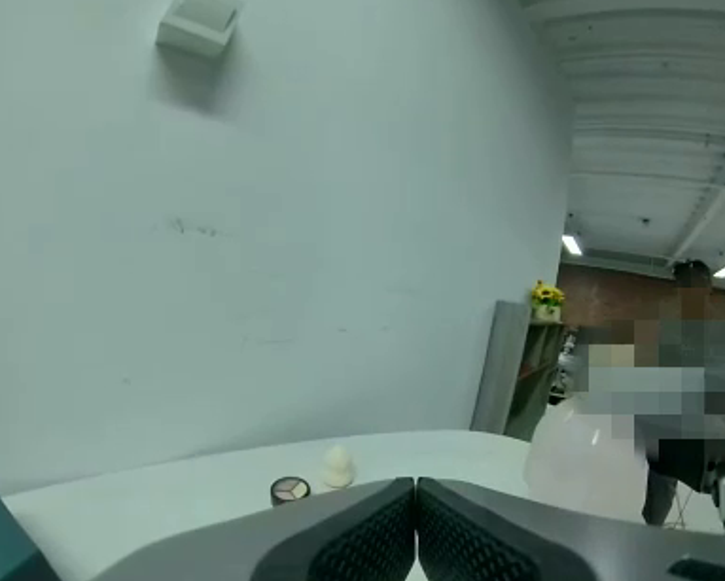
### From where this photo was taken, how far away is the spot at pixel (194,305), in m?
Close to 0.362 m.

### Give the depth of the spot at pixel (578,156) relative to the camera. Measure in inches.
The depth is 85.7 in.

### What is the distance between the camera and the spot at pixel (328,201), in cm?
Around 48.1 cm.

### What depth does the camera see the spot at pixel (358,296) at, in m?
Roughly 0.547 m from the viewpoint.

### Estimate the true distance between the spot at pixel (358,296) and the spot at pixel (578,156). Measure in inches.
114.2 in or so.

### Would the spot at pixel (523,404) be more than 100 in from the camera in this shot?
no

